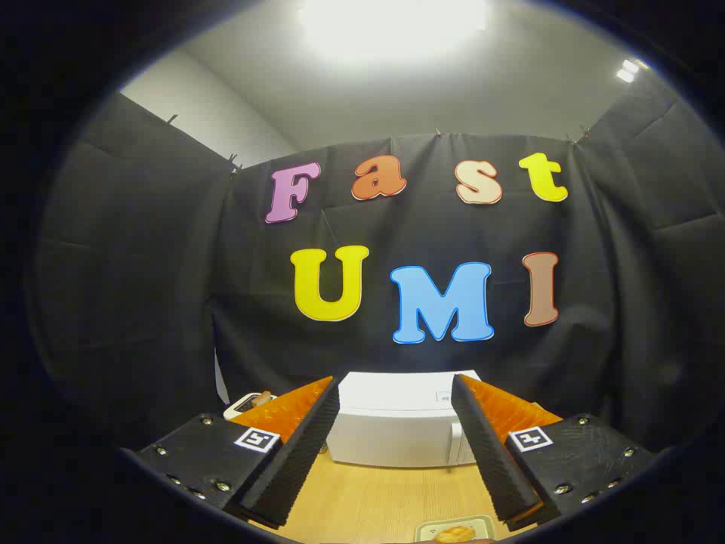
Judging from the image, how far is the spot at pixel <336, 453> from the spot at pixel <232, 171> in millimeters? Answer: 1466
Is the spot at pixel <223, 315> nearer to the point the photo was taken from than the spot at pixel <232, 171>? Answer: Yes.
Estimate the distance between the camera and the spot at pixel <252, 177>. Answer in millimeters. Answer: 1104
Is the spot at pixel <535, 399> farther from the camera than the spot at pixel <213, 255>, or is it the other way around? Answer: spot at pixel <213, 255>
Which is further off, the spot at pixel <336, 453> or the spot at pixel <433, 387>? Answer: spot at pixel <433, 387>
